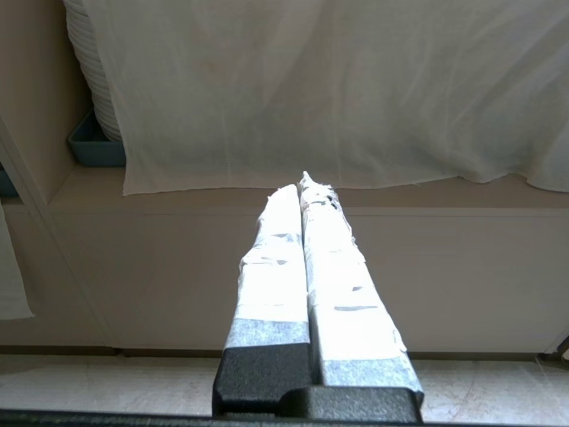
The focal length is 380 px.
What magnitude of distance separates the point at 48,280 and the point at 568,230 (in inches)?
28.93

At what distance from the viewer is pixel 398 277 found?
0.561 metres

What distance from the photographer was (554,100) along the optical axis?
46.9 cm

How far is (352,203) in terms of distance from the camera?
0.484 metres

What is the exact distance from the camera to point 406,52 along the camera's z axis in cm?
44.0

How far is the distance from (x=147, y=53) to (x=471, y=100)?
39.3 centimetres

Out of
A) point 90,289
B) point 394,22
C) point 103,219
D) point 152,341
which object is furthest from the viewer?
point 152,341

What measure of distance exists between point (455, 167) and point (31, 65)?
53.9cm

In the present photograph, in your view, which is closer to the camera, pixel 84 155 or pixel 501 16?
pixel 501 16

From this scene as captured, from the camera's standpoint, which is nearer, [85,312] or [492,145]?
[492,145]

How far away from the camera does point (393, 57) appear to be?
1.448 ft

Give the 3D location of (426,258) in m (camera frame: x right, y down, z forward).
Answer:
(0.195, 0.062, 0.535)

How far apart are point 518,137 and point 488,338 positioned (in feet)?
1.192

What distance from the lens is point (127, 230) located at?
0.497 m

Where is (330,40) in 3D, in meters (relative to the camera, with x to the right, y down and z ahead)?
(0.051, -0.196, 0.432)

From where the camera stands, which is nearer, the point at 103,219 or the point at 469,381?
the point at 103,219

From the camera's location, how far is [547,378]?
0.708 m

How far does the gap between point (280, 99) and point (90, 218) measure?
0.287 m

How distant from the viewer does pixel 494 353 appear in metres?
0.713

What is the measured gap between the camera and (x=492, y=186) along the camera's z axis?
50.7 cm

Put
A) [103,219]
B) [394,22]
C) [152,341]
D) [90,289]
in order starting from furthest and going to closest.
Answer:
[152,341]
[90,289]
[103,219]
[394,22]

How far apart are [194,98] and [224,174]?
0.339ft

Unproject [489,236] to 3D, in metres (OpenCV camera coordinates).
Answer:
(0.269, 0.031, 0.512)
